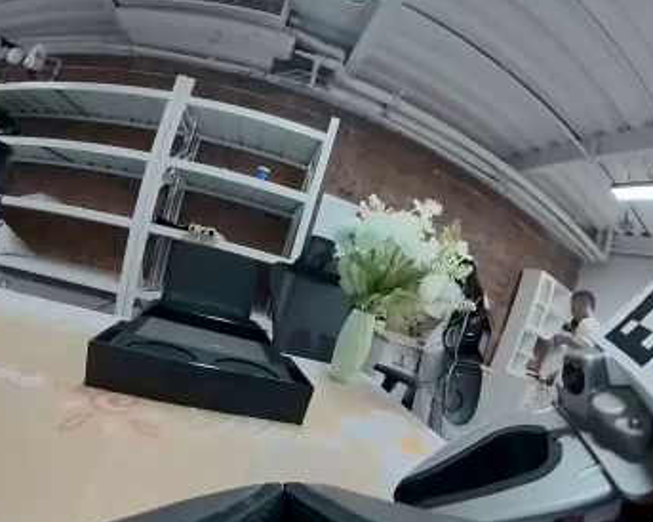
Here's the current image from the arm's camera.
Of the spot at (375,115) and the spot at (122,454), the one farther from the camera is the spot at (375,115).
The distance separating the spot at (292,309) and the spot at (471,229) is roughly 2.43 m.
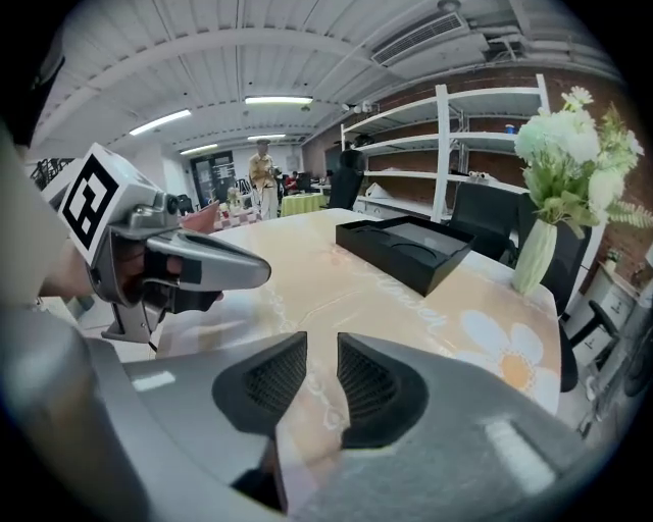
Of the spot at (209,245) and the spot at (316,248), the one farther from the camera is the spot at (316,248).
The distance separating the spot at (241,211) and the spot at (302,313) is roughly 1.70 m.
